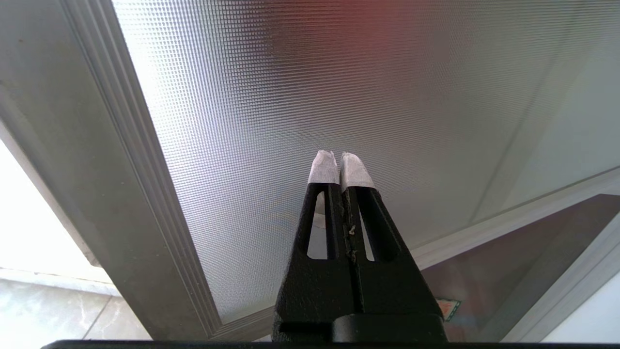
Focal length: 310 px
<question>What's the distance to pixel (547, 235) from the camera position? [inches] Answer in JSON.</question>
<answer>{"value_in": 18.6}</answer>
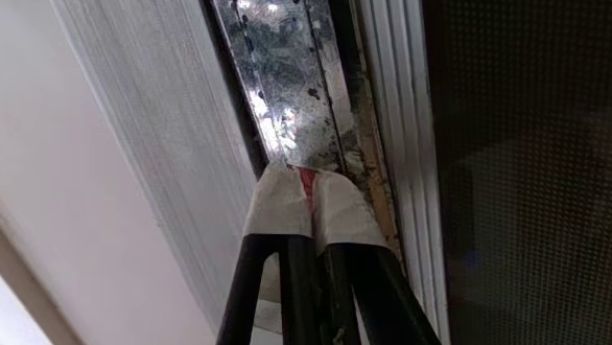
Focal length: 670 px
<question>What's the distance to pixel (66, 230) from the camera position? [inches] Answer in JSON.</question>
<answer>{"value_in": 29.2}</answer>
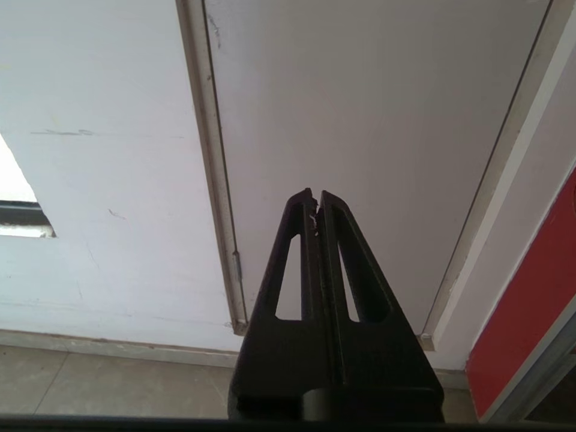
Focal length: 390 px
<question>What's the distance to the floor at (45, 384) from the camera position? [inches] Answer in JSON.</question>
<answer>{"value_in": 46.8}</answer>
